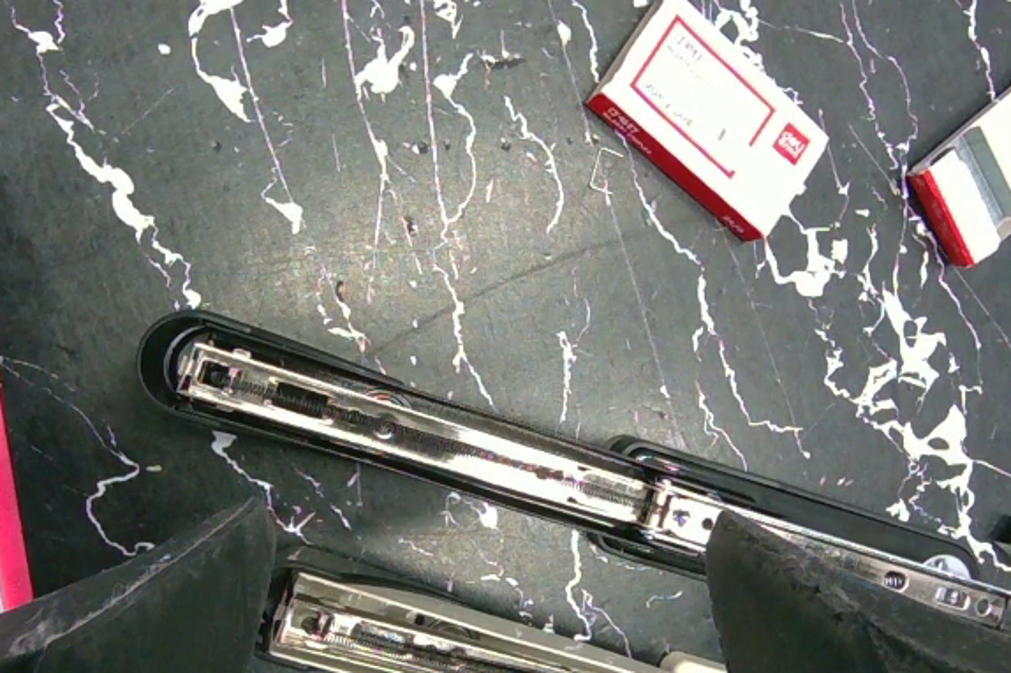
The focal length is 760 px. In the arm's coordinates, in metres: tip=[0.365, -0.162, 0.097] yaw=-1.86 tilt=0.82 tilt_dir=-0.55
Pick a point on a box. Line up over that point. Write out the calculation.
Box: at (687, 101)
Going straight down, the gripper lands at: (428, 477)
Offset right in the picture ≈ 0.079 m
Offset up in the picture ≈ 0.108 m
Picture right, in the arm's axes = (cos(yaw), sin(yaw)) = (cos(-1.86), sin(-1.86)) = (-0.285, -0.958)
Picture up, in the arm's axes = (-sin(yaw), cos(yaw)) = (0.958, -0.285)
Move = offset right × picture right + offset up × picture up = 0.079 × (-0.285, -0.958) + 0.108 × (0.958, -0.285) = (0.081, -0.106) m
New position = tip + move = (0.365, -0.162) + (0.081, -0.106) = (0.446, -0.268) m
Distance to move = √(0.081² + (-0.106)²) = 0.133 m
Lined up to begin with (within 0.02 m)? 0.133 ≥ 0.02, so no
